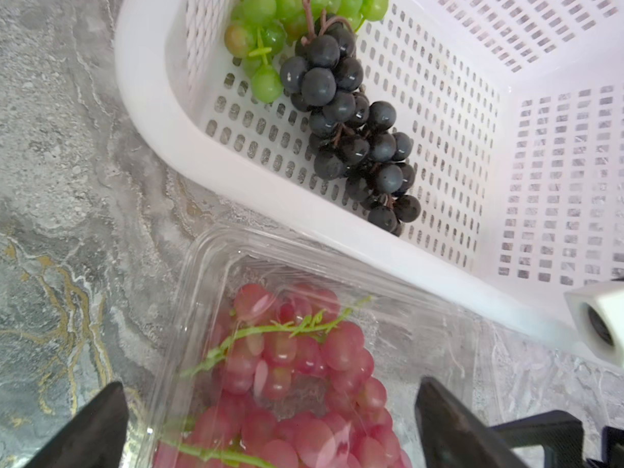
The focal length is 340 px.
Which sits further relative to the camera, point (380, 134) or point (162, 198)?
point (380, 134)

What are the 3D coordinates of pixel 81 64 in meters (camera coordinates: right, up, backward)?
(-0.124, 0.085, -0.165)

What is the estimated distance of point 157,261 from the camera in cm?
18.7

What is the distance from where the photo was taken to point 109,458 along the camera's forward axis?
0.279 feet

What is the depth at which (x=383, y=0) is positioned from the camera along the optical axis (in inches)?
9.37

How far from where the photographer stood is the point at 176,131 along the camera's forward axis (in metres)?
0.094

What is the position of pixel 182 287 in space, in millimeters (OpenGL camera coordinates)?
(-75, -28, -194)

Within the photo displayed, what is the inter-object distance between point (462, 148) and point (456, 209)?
5.4 cm

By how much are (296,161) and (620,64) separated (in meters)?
0.281

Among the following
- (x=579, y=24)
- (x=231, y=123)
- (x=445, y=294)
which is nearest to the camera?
(x=445, y=294)

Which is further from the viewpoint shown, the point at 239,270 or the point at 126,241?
the point at 239,270

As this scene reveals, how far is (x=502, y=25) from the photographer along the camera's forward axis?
0.317 metres

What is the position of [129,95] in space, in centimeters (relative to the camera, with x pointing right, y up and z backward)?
(-5.1, 3.6, -8.8)

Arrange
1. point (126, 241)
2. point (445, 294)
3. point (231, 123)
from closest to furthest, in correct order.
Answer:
point (445, 294) → point (126, 241) → point (231, 123)

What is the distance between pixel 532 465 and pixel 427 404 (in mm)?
214

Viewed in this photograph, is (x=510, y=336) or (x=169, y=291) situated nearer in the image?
(x=169, y=291)

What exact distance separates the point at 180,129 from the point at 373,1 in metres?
0.204

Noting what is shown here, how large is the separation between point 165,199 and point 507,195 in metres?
0.306

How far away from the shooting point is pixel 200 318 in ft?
0.655

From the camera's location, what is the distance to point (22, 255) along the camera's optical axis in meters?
0.153

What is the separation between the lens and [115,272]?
0.175 metres

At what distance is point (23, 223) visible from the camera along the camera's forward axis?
6.02 inches

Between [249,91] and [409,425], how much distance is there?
0.260 meters
